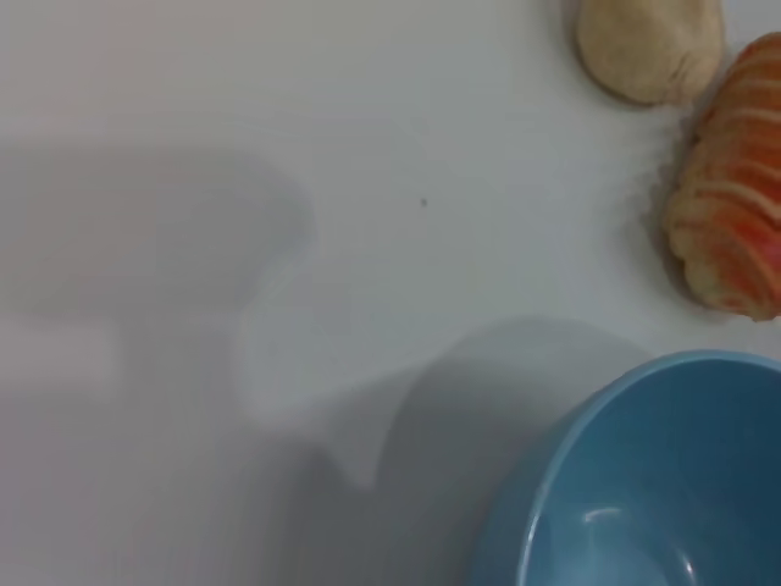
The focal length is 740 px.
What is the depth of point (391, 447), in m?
0.236
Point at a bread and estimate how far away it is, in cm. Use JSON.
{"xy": [732, 219], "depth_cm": 27.6}
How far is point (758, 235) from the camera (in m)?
0.272
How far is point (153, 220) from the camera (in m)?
0.231
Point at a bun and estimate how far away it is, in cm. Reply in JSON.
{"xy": [647, 50], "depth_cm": 29.6}
